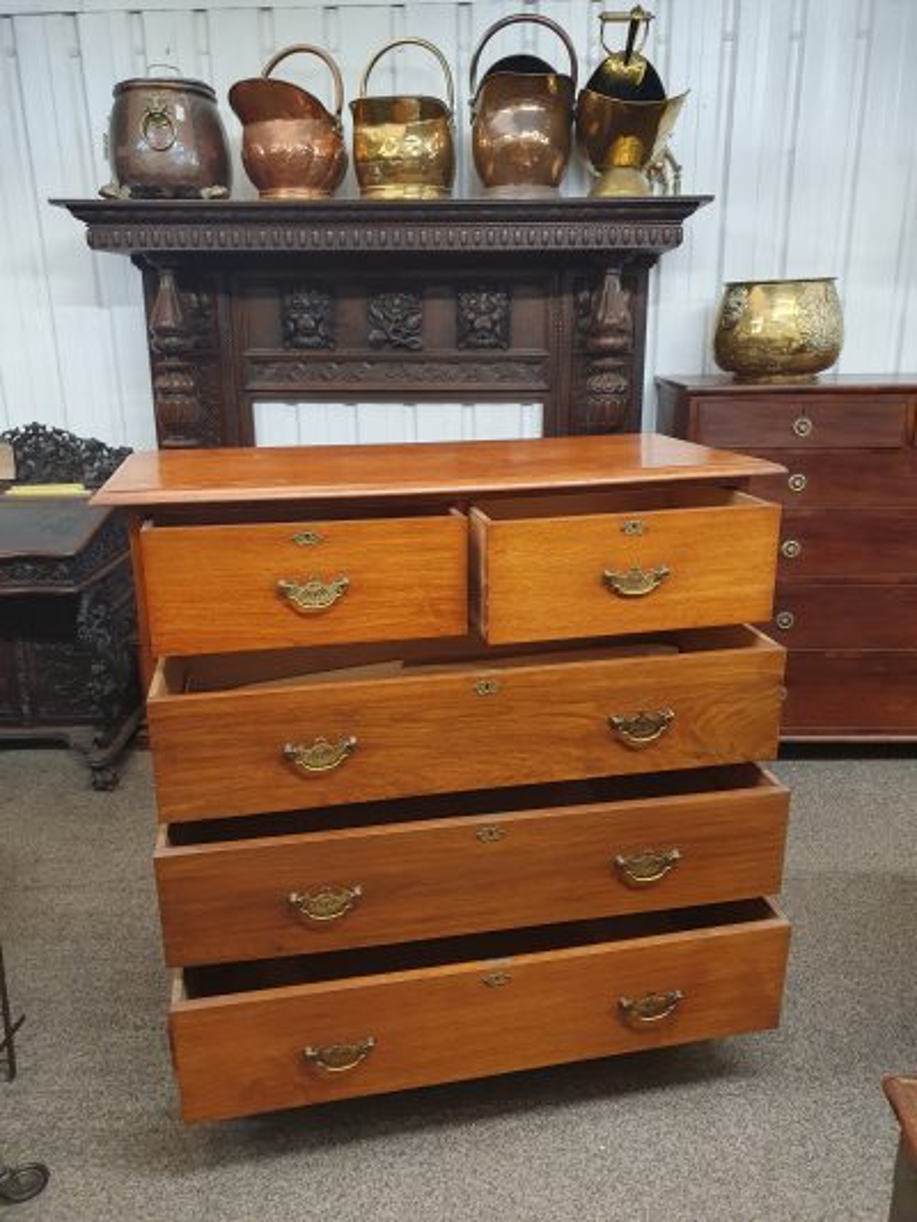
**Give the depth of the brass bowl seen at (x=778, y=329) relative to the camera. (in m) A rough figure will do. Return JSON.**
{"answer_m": 3.11}

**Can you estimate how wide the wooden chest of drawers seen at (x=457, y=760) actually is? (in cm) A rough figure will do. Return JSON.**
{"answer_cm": 121}

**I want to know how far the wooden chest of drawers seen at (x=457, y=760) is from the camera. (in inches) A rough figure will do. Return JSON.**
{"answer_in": 85}

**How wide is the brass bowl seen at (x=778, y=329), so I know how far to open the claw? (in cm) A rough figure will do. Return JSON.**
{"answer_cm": 29}

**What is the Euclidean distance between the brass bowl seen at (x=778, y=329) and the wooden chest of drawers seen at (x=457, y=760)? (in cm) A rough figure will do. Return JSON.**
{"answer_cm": 147}

